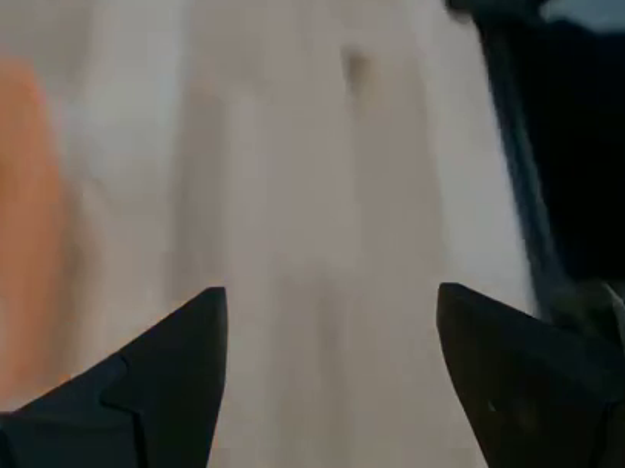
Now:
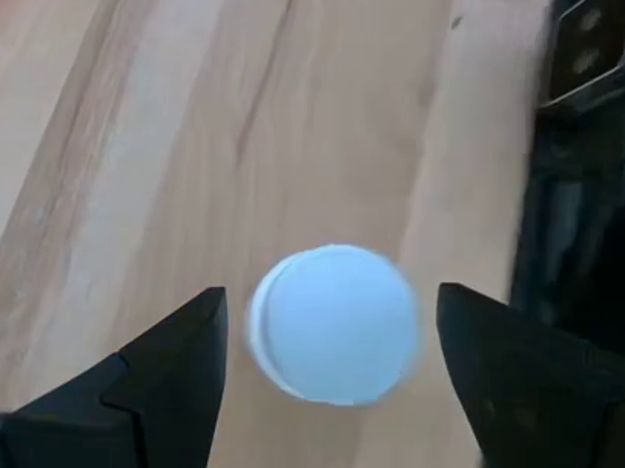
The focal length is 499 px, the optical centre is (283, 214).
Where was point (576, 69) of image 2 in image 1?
hidden
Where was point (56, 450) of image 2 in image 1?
on the gripper
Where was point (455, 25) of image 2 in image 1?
hidden
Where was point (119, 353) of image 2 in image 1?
on the gripper
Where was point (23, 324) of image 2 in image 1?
out of view
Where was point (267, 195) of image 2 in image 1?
out of view
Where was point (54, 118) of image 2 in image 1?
out of view
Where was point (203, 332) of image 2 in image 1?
on the gripper
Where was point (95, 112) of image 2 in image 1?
out of view
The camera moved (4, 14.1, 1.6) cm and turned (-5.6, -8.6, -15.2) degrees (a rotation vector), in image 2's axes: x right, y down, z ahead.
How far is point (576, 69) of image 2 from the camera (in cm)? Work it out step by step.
Match in image 1: hidden, so can't triangulate
Estimated depth ≈ 18.0 cm
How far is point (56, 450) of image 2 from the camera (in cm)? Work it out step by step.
Match in image 1: it moves with the camera, so can't triangulate
Estimated depth ≈ 4.2 cm
